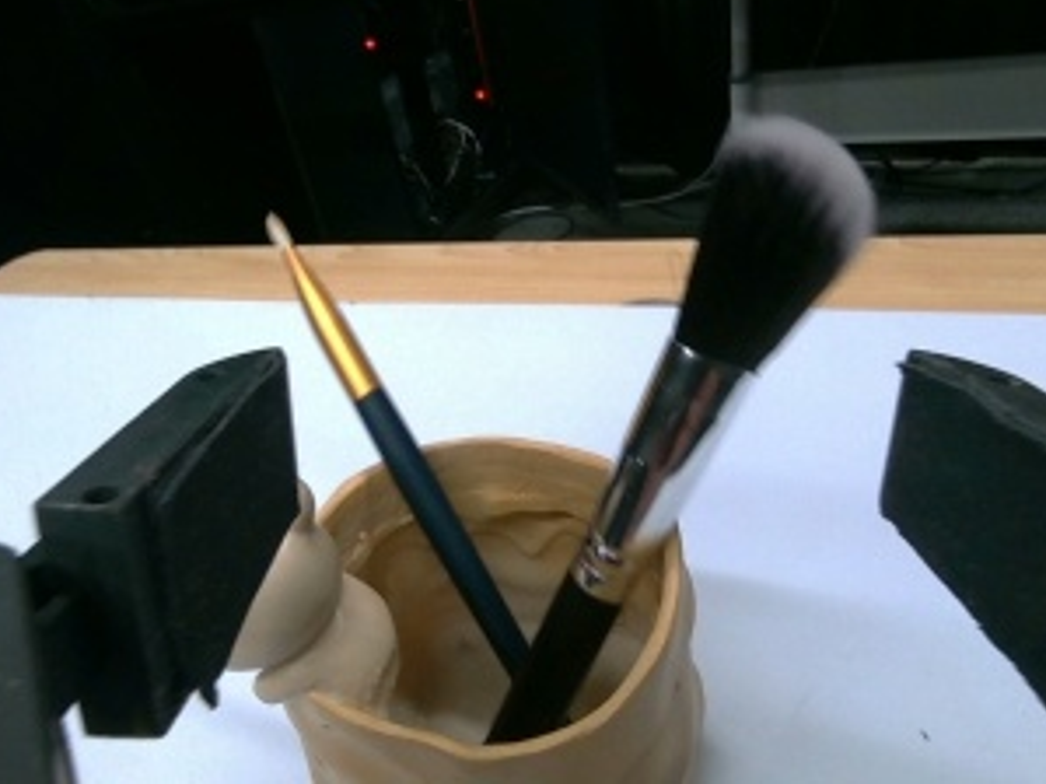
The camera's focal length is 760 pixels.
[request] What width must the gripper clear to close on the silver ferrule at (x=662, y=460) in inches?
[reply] 0.5 inches
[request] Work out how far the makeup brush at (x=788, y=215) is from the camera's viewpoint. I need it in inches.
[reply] 4.2 inches
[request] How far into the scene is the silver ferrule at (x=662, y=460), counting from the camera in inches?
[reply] 4.8 inches
